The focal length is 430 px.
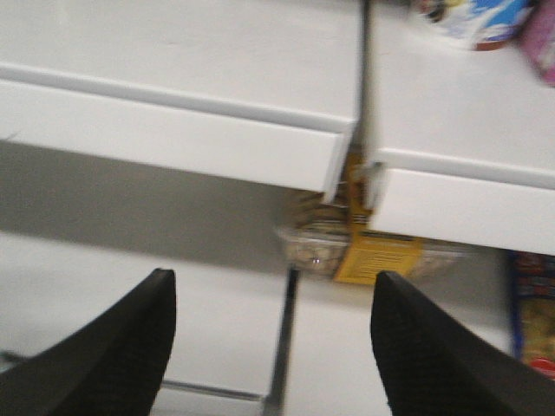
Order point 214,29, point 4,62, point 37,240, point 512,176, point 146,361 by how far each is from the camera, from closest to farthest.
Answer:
point 146,361 < point 512,176 < point 4,62 < point 214,29 < point 37,240

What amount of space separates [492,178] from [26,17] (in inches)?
10.12

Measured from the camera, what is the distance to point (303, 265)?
48.4cm

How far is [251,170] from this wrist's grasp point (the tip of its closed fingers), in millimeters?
96

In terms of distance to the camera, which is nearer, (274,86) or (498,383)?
(498,383)

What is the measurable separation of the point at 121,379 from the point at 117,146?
15.0cm

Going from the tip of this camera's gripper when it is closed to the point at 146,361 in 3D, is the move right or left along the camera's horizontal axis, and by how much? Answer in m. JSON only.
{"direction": "left", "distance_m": 0.028}

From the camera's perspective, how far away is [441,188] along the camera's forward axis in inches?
7.08

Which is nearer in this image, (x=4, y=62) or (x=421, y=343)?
(x=421, y=343)

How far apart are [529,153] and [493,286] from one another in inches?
14.96

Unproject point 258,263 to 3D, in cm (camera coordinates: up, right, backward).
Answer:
(-8.2, -2.2, -50.6)

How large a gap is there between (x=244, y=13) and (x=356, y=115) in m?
0.131

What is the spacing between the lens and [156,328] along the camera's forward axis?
0.098 m

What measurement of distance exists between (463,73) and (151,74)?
173 mm

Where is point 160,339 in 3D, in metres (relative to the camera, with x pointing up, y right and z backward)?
(-0.034, -0.027, -0.102)

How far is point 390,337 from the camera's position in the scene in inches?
4.10

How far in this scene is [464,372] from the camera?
0.233 feet

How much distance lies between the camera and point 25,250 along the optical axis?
487mm

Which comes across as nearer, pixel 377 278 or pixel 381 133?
pixel 377 278

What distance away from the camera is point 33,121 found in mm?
208

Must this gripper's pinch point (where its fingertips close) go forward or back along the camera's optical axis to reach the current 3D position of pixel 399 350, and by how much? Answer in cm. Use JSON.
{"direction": "back", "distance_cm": 2.1}

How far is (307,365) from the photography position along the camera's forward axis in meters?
0.418

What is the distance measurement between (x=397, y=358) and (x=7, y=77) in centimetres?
21.0

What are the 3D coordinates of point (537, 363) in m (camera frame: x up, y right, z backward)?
(-0.163, 0.250, -0.414)

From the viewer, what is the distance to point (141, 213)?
0.548 meters

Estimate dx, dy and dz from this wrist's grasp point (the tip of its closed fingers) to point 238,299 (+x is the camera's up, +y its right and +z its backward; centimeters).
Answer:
(-8.5, -4.2, -34.7)

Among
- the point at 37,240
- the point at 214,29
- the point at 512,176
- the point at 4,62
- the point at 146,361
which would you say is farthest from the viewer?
the point at 37,240
